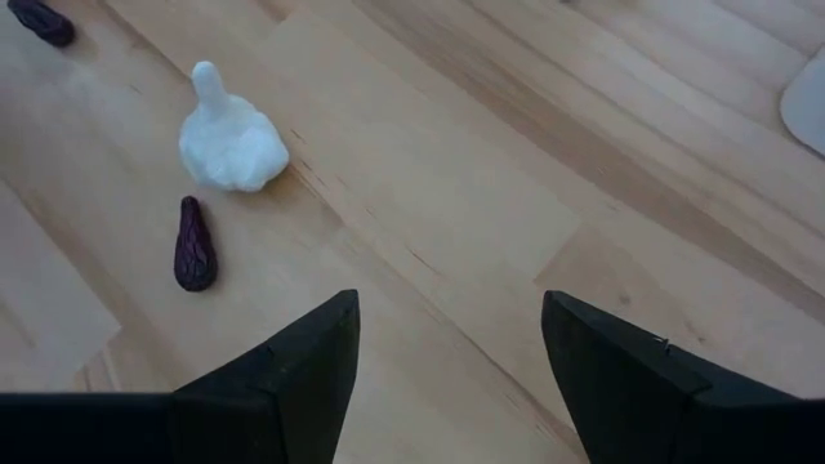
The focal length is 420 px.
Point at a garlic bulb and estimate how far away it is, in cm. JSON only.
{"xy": [232, 139], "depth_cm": 22.9}
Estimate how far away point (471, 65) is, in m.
0.27
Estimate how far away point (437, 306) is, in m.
0.24
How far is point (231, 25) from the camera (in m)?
0.30
